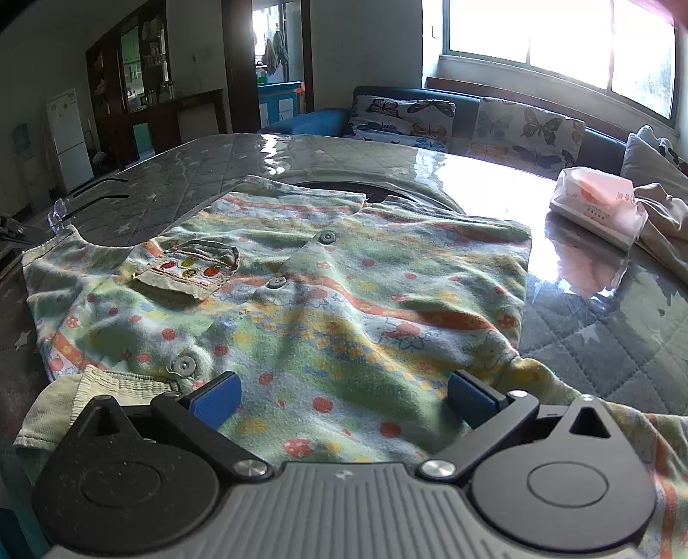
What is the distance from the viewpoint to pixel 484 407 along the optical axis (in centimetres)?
9.6

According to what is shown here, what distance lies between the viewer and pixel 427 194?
1.167ft

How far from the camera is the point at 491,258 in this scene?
0.24 metres

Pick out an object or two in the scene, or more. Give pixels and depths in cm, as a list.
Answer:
- tissue pack (598, 207): 27.4 cm
- table (602, 336): 17.4 cm
- sofa (465, 125): 150.1 cm
- shirt (275, 301): 20.5 cm

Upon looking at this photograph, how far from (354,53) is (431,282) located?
2.11m

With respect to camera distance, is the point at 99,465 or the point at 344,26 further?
the point at 344,26

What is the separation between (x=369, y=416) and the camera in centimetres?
14.0

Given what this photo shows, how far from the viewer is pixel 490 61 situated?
1.70 meters

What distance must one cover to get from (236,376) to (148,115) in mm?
3245

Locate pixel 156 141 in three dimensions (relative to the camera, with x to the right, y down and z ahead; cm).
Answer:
(-182.4, -152.8, 244.7)

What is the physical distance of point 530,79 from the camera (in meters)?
1.62

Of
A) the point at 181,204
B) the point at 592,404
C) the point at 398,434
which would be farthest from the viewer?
the point at 181,204

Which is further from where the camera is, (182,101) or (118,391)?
(182,101)

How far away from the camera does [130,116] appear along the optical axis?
2.28 m

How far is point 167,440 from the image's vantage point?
72 millimetres

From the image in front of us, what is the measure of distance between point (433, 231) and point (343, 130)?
5.525 feet

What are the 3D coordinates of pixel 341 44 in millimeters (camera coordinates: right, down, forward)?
(-18, -1666, 1612)

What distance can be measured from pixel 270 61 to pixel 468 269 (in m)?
4.15
